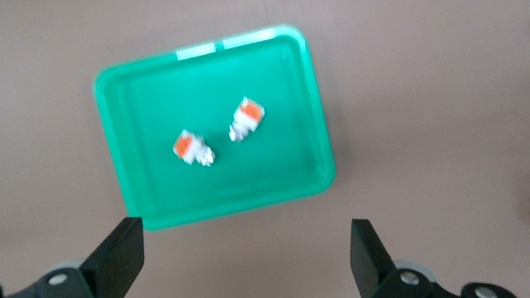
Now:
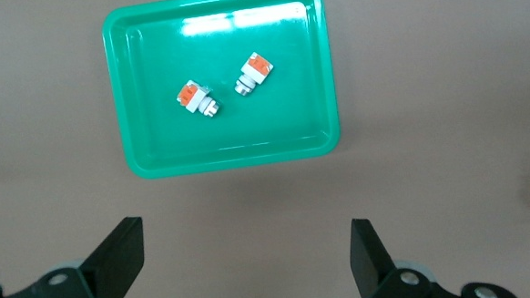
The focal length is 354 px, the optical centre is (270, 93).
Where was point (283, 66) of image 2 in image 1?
[275, 110]
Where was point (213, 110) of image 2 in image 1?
[210, 160]
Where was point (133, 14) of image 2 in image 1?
[122, 72]
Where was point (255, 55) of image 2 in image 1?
[246, 100]
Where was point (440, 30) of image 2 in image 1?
[425, 61]
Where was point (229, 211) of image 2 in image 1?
[234, 254]
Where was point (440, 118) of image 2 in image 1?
[432, 145]
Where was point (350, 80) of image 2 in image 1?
[341, 117]
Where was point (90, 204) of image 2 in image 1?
hidden
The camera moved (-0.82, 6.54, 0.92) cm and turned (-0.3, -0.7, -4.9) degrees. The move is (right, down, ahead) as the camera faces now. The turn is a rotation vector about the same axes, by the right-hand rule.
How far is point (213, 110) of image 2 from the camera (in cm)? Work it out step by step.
Match in image 1: (210, 160)
Lens distortion: small
With the camera's turn undone = (210, 160) rotated by (0.3, 0.7, 4.9) degrees = (209, 153)
Shift in y = 153 - 110 = 43 px
Pixels from centre = 153 - 93 = 60 px
Depth = (focal length * move down - pixels from centre * move ahead) / shift = (354 * 6.54 - 60 * 0.92) / 43 = (2315.16 - 55.2) / 43 = 2259.96 / 43 = 52.6 cm
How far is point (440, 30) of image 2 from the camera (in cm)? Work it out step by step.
Match in image 1: (425, 61)
Lens distortion: small
With the camera's turn undone = (425, 61) rotated by (0.3, 0.7, 4.9) degrees = (433, 73)
Shift in y = 73 - 30 = 43 px
Pixels from centre = 73 - 93 = -20 px
Depth = (focal length * move down - pixels from centre * move ahead) / shift = (354 * 6.54 - (-20) * 0.92) / 43 = (2315.16 - (-18.4)) / 43 = 2333.56 / 43 = 54.3 cm
